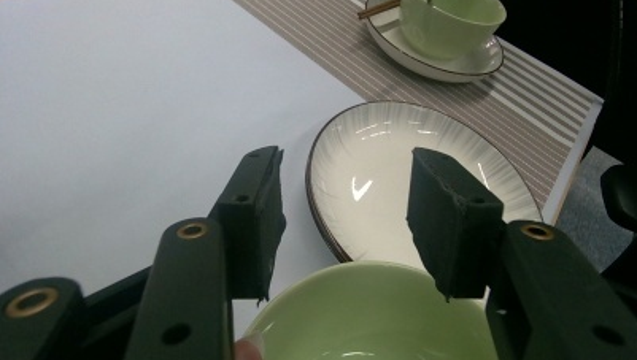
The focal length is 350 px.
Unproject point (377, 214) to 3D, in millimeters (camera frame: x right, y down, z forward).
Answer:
(44, 26, 258)

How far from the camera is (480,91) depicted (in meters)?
0.411

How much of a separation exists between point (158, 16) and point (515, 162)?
15.69 inches

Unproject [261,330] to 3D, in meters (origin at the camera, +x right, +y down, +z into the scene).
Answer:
(-0.021, 0.056, 0.128)

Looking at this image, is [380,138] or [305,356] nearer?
[305,356]

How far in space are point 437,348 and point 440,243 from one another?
95mm

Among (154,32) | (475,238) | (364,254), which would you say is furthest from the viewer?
(154,32)

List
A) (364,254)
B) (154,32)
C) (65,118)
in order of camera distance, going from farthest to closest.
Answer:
1. (154,32)
2. (65,118)
3. (364,254)

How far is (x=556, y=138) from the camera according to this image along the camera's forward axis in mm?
391

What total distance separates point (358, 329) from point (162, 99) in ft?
0.800

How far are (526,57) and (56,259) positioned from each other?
583 mm

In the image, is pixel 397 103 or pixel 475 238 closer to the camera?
pixel 475 238

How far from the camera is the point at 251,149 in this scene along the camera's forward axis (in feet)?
0.922

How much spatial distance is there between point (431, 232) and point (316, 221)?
0.413 ft

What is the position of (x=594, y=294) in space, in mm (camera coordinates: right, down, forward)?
(45, 19, 55)

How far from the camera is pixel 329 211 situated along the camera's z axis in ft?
0.792

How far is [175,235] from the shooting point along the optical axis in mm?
72

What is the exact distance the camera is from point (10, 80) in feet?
0.885

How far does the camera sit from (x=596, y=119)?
455mm

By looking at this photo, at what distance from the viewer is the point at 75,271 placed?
0.200 metres

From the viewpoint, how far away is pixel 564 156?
376 millimetres

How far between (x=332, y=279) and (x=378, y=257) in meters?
0.100

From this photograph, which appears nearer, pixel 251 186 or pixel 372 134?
pixel 251 186
